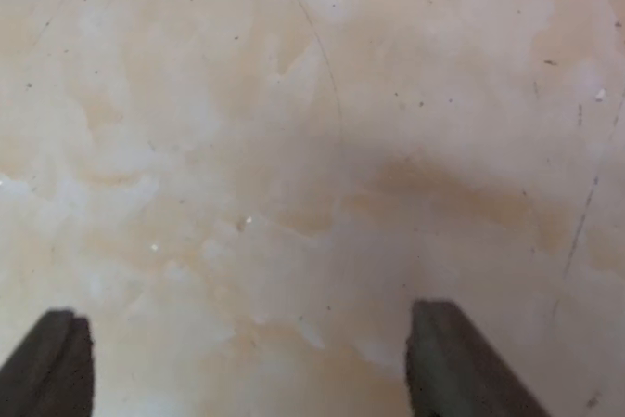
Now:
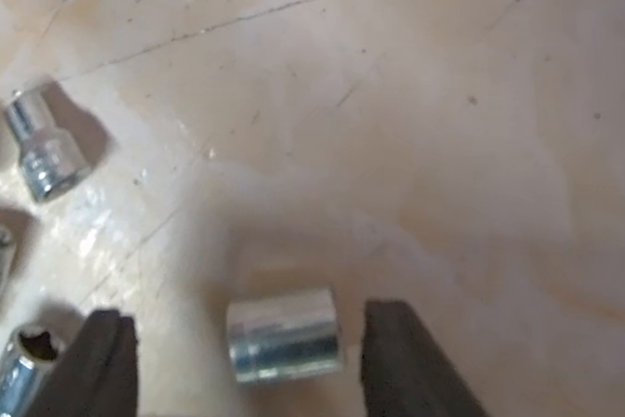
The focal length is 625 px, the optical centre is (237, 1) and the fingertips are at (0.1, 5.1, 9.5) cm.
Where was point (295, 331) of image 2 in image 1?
out of view
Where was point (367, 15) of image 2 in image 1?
out of view
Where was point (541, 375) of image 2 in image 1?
[85, 231]
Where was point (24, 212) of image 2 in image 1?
out of view
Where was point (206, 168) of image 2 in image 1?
out of view
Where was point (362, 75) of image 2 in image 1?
out of view
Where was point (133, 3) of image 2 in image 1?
out of view
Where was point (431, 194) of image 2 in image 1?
[12, 146]
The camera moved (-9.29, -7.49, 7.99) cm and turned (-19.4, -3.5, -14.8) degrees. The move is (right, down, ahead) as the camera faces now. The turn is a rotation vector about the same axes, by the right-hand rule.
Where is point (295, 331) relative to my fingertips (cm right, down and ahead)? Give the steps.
Match in image 1: out of view, so can't triangulate
Depth by eye ≈ 10.7 cm
Right of the camera ≈ 1.0 cm
Down from the camera ≈ 5.3 cm
From the fingertips = (right, down, depth) - fingertips = (1.0, 5.3, 10.7) - (0.1, 5.1, 9.5) = (0.9, 0.2, 1.2) cm
If I closed now, would that point be between the fingertips? maybe
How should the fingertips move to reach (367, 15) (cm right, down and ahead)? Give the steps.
Match in image 1: out of view, so can't triangulate
Depth by eye ≈ 11.9 cm
Right of the camera = (x - centre x) * depth / focal length = (367 - 237) * 11.9 / 625 = 2.5 cm
Down from the camera = (y - centre y) * depth / focal length = (15 - 1) * 11.9 / 625 = 0.3 cm
From the fingertips = (right, down, depth) - fingertips = (2.5, 0.3, 11.9) - (0.1, 5.1, 9.5) = (2.4, -4.8, 2.4) cm
If I closed now, would that point be between the fingertips? no
